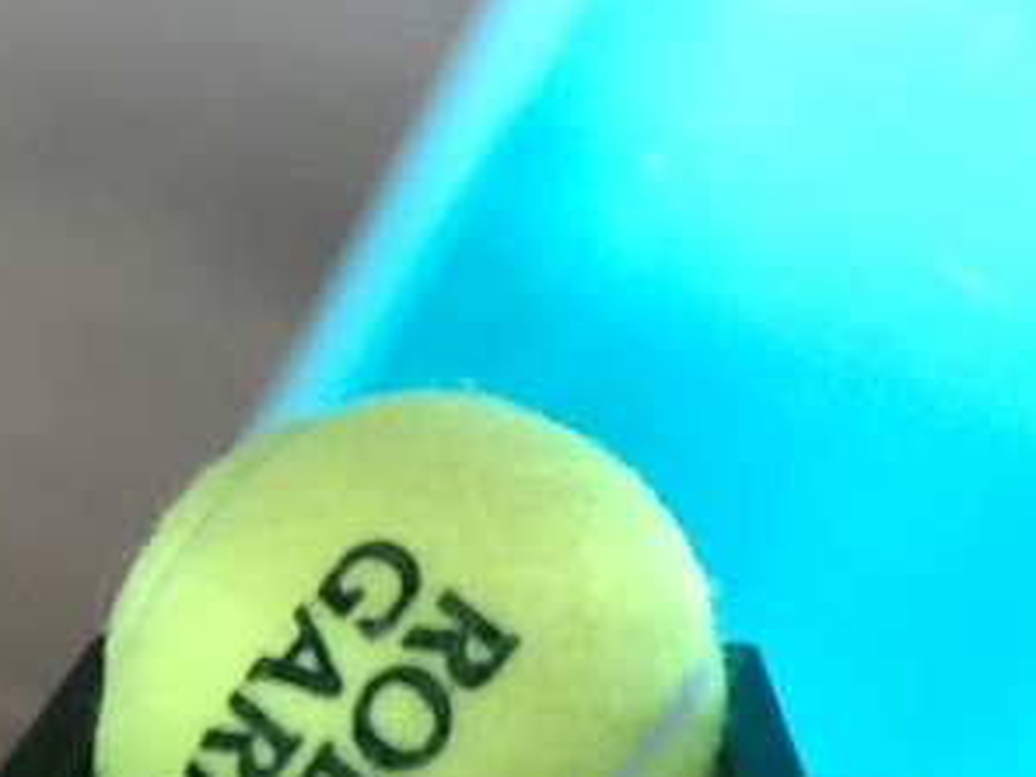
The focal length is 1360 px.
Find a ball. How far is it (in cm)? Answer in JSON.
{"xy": [411, 736], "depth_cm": 11.4}
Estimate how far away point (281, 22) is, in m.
0.291
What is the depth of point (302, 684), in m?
0.116
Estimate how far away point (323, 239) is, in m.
0.299
